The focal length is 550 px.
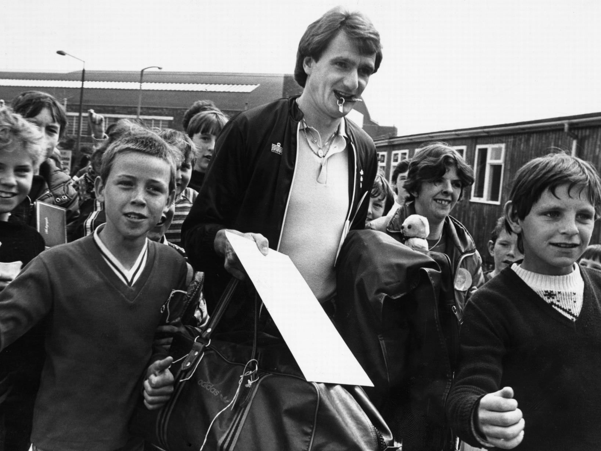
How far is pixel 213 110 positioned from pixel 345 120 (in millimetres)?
2496

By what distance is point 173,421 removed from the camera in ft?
5.67

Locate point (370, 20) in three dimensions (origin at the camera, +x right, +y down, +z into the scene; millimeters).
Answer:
(269, -791, 2128)

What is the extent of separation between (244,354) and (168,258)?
59cm

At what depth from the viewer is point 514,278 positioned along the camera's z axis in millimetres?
1895

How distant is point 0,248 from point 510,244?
3621 millimetres

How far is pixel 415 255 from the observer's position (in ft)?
6.11

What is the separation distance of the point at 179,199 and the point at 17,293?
167 centimetres

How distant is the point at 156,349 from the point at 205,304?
20.0 inches

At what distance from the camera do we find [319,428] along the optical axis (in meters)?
1.56

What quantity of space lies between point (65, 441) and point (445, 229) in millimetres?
2413

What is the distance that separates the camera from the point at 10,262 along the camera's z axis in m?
1.95

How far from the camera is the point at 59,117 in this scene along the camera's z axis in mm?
3333

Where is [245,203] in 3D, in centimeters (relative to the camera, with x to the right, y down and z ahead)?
(-21, -8, 208)

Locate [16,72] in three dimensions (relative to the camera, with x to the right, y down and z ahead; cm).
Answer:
(-1071, -576, 2041)

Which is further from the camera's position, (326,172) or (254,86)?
(254,86)

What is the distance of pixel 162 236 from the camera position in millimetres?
2817

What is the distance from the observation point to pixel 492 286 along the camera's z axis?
1.89 meters

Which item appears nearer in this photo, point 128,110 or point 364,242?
point 364,242

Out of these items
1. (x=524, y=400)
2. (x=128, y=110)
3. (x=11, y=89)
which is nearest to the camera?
(x=524, y=400)

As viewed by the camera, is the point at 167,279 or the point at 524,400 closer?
the point at 524,400

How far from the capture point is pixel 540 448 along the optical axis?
1714 millimetres

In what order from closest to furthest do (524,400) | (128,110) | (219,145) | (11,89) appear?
(524,400) < (219,145) < (11,89) < (128,110)
